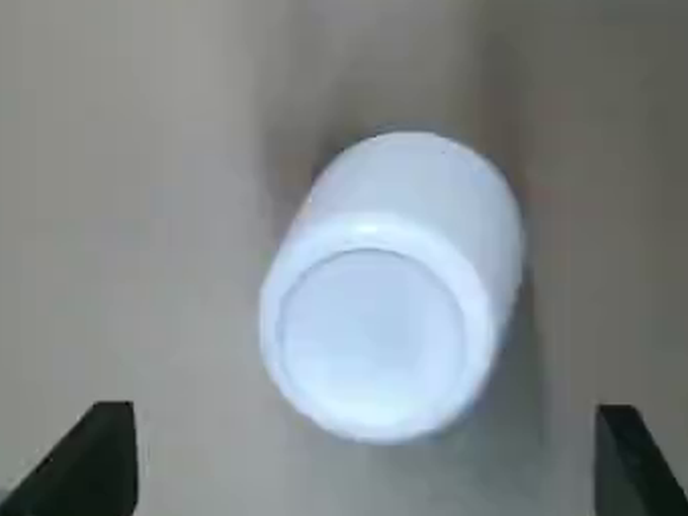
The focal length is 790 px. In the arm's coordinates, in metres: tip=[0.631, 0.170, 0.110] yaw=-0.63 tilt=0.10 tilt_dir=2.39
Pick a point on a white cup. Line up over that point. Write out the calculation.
White cup: pixel (389, 294)
Where the gripper would land: (389, 369)
Gap right in the image: about 0.000 m
Gap up in the image: about 0.019 m
Image right, in the arm's axes = (cos(yaw), sin(yaw)) = (cos(-0.63), sin(-0.63)) = (0.808, -0.589)
Image up, in the arm's axes = (-sin(yaw), cos(yaw)) = (0.589, 0.808)
Move = gap right * image right + gap up * image up = 0.000 * (0.808, -0.589) + 0.019 * (0.589, 0.808) = (0.011, 0.015) m
New position = tip + move = (0.631, 0.170) + (0.011, 0.015) = (0.642, 0.185) m
Length of the move = sqrt(0.011^2 + 0.015^2) = 0.019 m
Already lined up (within 0.02 m)? 0.019 < 0.02, so yes
